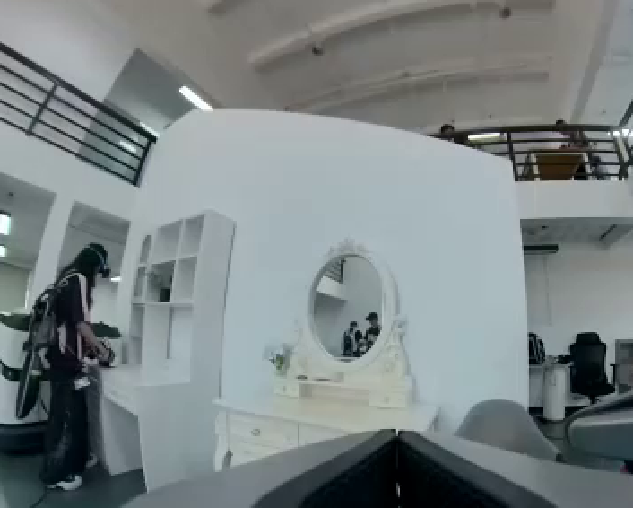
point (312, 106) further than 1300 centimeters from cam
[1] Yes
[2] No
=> [2] No
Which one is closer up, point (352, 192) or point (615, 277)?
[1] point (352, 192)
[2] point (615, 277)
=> [1] point (352, 192)
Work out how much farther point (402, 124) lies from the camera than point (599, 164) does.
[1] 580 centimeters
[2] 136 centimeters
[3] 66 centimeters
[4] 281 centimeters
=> [4] 281 centimeters
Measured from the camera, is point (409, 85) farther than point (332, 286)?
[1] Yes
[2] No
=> [1] Yes
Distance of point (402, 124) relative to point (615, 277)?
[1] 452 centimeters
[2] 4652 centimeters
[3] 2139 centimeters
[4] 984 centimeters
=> [1] 452 centimeters
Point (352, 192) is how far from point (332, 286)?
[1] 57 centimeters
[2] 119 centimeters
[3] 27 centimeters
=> [1] 57 centimeters
